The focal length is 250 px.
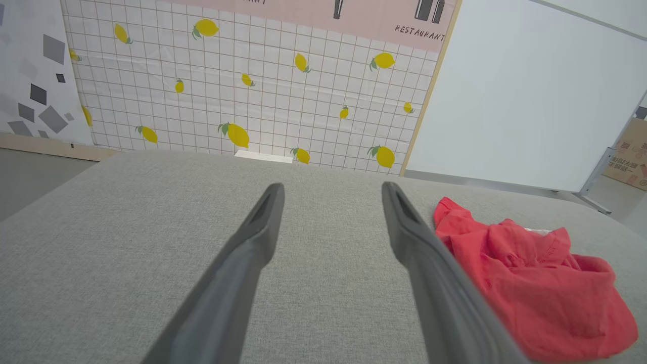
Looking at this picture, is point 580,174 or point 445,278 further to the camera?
point 580,174

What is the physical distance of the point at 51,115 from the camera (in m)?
0.872

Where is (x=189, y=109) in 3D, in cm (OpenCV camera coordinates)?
(-48.1, -22.7, 88.7)

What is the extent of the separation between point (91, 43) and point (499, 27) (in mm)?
1433

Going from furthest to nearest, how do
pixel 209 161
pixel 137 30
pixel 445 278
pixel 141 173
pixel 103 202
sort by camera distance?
1. pixel 137 30
2. pixel 209 161
3. pixel 141 173
4. pixel 103 202
5. pixel 445 278

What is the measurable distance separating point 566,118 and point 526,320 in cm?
133.5

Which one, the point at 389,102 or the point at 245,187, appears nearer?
the point at 245,187

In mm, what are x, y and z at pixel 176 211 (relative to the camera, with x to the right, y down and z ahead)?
(-178, 48, 299)

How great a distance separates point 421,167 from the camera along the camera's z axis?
1.173m

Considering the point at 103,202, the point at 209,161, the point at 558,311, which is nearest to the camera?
the point at 558,311

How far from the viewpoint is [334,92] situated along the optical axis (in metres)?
0.877

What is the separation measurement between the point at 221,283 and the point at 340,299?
195 millimetres

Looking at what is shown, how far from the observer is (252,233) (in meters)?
0.079

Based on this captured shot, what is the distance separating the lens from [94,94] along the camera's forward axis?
2.778ft

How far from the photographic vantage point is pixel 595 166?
1.204 m

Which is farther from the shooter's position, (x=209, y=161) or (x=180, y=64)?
(x=180, y=64)

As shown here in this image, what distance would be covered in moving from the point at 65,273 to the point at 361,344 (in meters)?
0.270

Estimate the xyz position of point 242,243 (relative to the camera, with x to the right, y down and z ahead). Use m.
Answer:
(-0.025, 0.022, 0.076)

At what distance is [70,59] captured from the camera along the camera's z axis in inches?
30.88

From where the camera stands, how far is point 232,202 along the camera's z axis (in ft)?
1.078

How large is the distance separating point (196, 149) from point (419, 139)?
0.941 m

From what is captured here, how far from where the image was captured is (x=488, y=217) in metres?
0.397

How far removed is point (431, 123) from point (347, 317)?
102.4 cm
